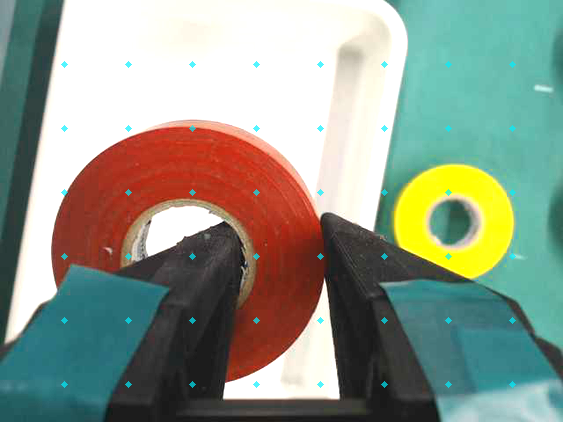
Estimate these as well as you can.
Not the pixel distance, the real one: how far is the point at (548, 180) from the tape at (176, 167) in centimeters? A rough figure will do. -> Best guess: 32 cm.
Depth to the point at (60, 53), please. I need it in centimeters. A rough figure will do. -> It's 36 cm away.
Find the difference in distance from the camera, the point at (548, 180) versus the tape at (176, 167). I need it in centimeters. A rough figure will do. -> Approximately 24 cm.
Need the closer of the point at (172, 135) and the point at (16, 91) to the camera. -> The point at (172, 135), it seems.
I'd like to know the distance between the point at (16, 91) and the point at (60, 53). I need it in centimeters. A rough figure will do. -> Approximately 7 cm.
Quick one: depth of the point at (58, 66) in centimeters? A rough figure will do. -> 36 cm from the camera.
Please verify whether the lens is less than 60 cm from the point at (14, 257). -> yes
